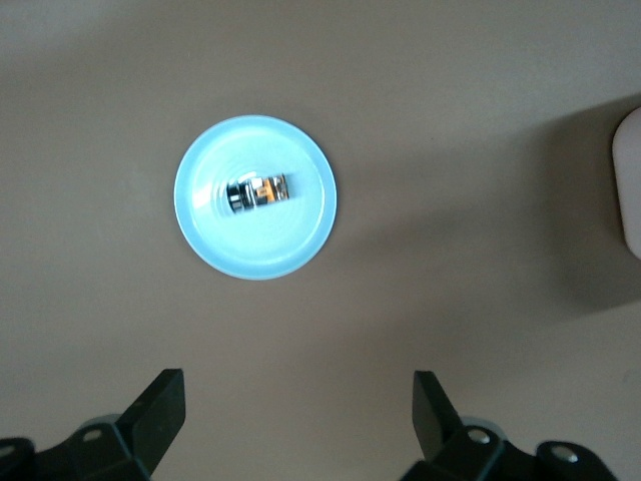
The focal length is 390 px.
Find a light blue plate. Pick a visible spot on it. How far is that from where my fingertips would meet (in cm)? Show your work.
Where the fingertips would meet: at (299, 391), depth ≈ 16.4 cm
Light blue plate: at (265, 241), depth ≈ 46.8 cm
Forward = object depth - fingertip depth = 46.8 - 16.4 = 30.4 cm
Right of the fingertips ≈ -5.9 cm
Down from the fingertips ≈ -6.7 cm
Straight-line distance = sqrt(forward^2 + right^2 + down^2) = sqrt(30.4^2 + (-5.9)^2 + (-6.7)^2) = 31.7 cm
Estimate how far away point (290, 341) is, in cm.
49.5
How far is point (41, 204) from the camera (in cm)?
45.3
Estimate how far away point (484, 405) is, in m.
0.523
